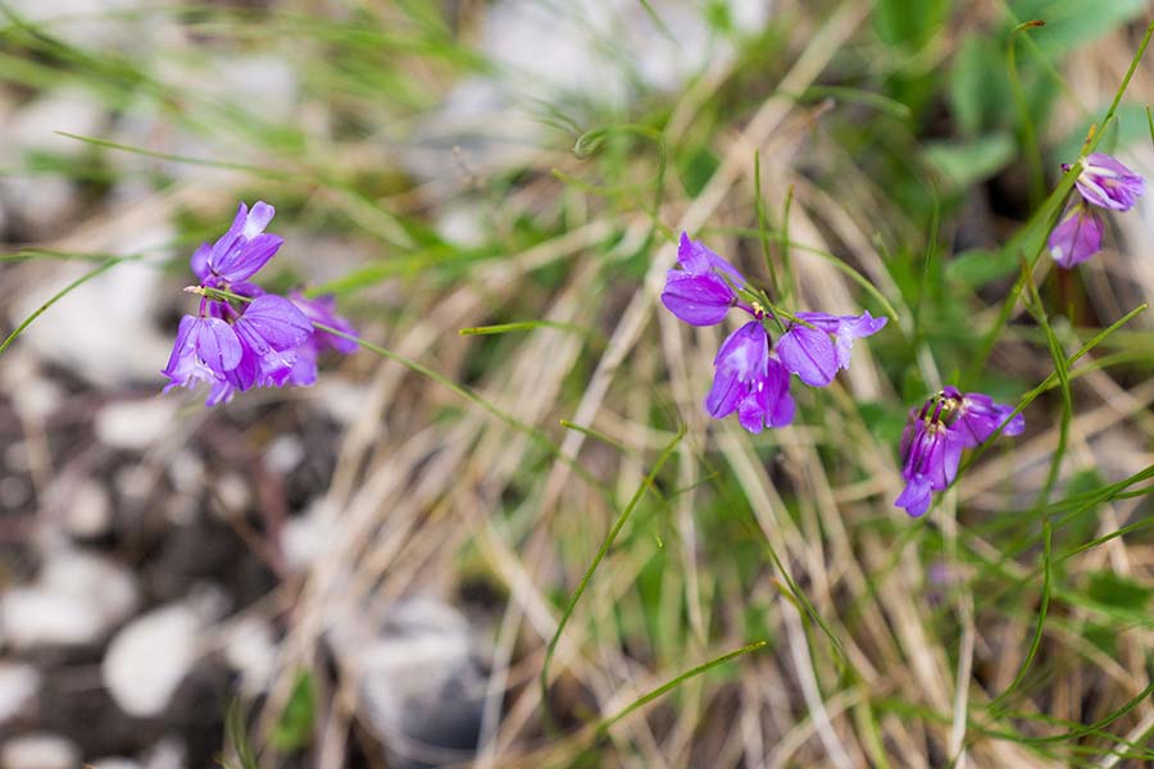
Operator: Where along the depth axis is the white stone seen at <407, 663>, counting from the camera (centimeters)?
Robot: About 13.6 centimeters from the camera.
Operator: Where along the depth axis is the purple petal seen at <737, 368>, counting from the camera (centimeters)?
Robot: The purple petal seen at <737, 368> sits about 9.6 centimeters away.
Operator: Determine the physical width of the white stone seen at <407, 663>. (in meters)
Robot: roughly 0.013 meters
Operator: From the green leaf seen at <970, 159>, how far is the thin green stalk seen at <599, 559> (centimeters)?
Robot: ~6.2 centimeters
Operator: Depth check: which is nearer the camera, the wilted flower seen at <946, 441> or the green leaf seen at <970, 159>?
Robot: the wilted flower
